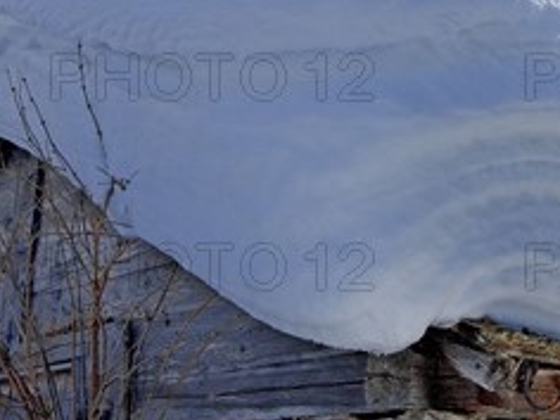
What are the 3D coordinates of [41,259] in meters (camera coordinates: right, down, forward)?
(-1.27, 0.26, 6.21)

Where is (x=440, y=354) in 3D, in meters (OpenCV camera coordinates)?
(0.62, 0.56, 4.55)

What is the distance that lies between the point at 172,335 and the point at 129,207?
2.16ft

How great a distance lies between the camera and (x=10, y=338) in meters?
6.35

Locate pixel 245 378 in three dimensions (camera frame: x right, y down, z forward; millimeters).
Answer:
(-144, 703, 4913)

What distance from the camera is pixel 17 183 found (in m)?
6.25

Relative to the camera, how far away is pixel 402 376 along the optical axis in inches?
176

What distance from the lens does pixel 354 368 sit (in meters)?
4.49

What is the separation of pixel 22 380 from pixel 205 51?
1556mm

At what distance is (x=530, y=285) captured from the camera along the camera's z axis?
4.63 m

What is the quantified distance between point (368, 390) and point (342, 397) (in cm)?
15

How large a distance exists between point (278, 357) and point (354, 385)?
1.43 feet

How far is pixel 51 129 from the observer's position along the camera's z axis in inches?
214

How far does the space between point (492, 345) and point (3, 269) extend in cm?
190

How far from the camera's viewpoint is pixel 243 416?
4.89 meters

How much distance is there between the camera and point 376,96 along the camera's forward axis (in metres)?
4.52

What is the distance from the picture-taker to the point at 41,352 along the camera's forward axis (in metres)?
4.44
